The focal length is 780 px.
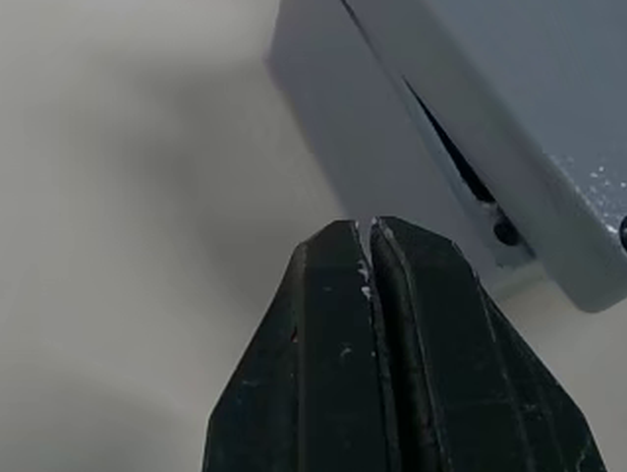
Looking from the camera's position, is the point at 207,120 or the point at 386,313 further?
the point at 207,120

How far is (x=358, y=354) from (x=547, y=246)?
57 millimetres

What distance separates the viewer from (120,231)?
142 mm

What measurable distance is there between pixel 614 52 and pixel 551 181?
0.03 m

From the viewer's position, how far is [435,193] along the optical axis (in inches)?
4.96

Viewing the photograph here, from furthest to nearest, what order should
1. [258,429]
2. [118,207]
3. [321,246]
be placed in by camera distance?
[118,207]
[321,246]
[258,429]

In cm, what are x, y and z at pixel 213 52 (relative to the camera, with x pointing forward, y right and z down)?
(16.3, -2.1, -3.9)

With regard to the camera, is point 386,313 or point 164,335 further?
point 164,335

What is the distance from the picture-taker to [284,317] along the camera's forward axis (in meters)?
0.08

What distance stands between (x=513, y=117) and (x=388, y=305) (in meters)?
0.05

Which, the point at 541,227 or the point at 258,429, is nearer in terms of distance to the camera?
the point at 258,429

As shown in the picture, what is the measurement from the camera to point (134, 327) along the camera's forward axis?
0.14m

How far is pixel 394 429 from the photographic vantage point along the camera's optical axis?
0.06 metres

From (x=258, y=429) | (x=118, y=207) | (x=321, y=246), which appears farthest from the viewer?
(x=118, y=207)

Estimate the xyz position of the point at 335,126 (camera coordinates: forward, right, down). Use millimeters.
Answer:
(147, 4, -21)

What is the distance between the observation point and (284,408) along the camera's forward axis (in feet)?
0.21

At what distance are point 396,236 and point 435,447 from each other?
30 millimetres

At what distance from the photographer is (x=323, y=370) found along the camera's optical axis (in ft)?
0.21

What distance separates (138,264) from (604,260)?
79 millimetres

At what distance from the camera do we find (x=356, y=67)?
13.4cm

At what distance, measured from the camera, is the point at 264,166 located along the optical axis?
0.15 m

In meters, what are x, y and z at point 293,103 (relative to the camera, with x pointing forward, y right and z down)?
(0.158, -0.004, -0.027)

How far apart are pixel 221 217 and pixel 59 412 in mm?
45
